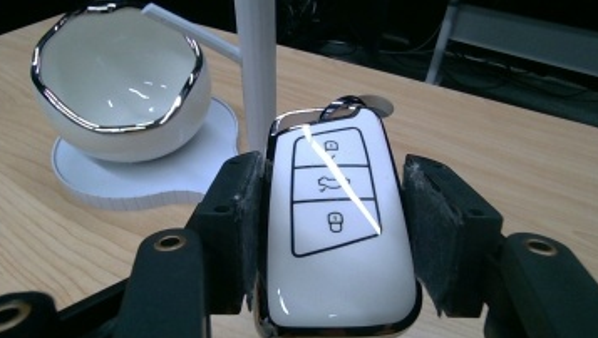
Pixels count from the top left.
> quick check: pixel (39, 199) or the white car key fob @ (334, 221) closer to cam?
white car key fob @ (334, 221)
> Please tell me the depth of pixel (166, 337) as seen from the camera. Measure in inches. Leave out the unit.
1.9
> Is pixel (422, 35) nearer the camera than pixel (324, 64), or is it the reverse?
pixel (324, 64)
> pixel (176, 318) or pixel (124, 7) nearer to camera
pixel (176, 318)
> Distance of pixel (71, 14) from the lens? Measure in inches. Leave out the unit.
11.2
